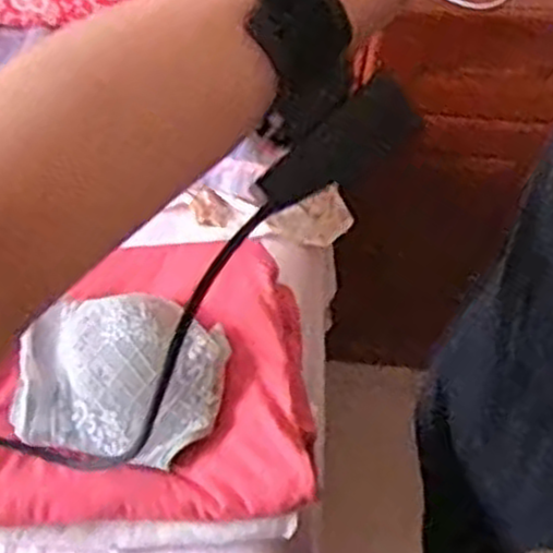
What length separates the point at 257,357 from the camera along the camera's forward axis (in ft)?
2.44

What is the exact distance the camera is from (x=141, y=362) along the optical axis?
2.326 feet

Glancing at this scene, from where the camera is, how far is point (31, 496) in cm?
68.8

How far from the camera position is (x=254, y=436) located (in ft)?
2.32

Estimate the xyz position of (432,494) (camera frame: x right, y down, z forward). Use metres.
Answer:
(0.140, 0.197, 0.831)

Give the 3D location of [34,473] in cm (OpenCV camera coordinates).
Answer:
(-20.0, 16.1, 69.8)

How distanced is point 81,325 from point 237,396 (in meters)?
0.15

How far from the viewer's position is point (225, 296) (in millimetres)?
758

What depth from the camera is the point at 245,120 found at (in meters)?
0.31

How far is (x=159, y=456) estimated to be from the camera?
0.70 metres

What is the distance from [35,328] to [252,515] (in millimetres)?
240

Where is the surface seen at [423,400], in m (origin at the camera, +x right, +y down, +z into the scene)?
(0.123, 0.104, 0.766)

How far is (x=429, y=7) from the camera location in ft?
2.93

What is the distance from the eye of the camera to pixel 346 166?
3.772 feet
